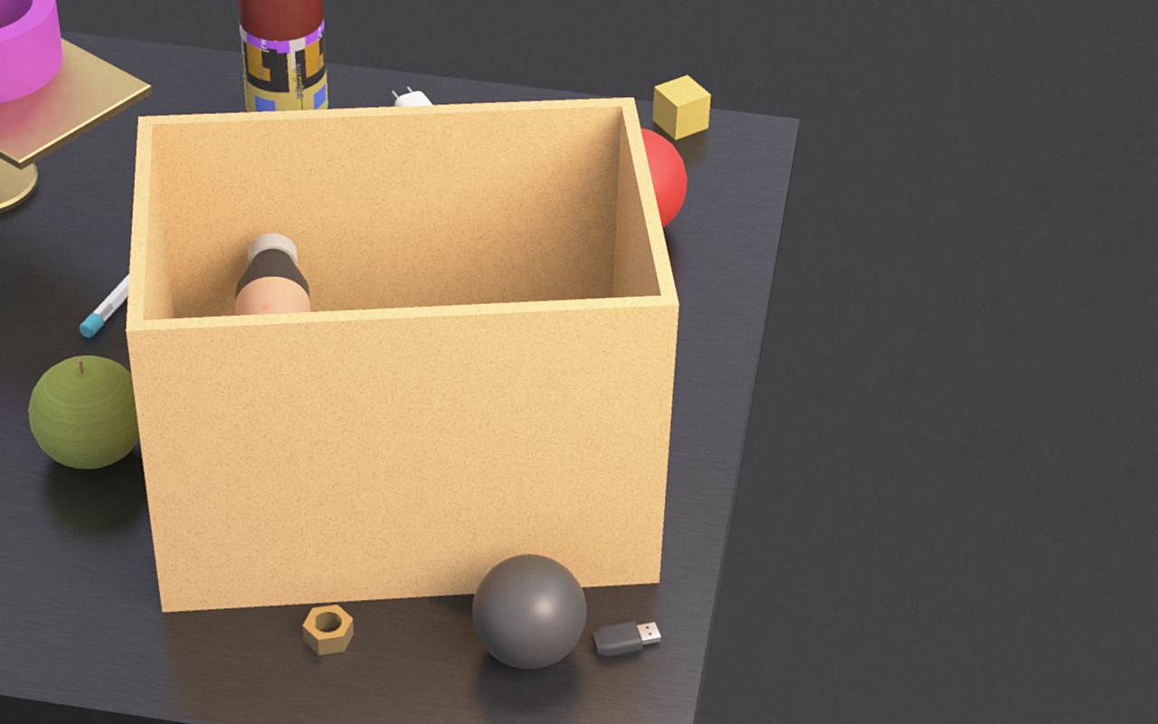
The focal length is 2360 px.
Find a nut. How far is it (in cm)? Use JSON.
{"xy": [325, 621], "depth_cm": 140.3}
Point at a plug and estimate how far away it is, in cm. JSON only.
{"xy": [624, 638], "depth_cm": 139.3}
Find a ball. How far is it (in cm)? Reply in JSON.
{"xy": [529, 611], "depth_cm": 134.2}
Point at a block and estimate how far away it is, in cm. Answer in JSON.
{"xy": [681, 107], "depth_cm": 177.6}
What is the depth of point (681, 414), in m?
1.559
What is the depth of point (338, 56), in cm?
332.2
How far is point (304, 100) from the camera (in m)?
1.711
